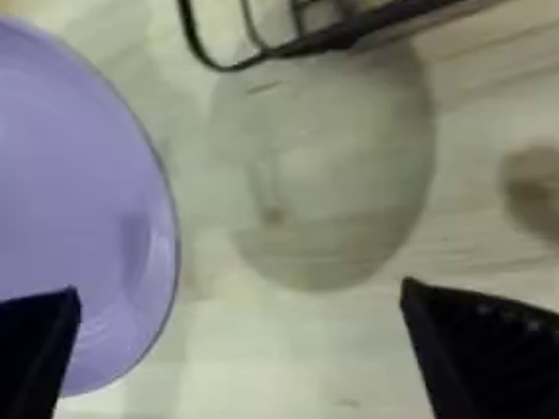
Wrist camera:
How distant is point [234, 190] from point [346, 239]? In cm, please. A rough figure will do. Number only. 9
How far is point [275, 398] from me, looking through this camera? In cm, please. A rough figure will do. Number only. 50
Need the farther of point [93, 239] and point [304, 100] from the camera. point [304, 100]
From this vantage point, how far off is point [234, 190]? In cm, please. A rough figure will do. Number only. 50
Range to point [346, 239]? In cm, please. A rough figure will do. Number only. 45
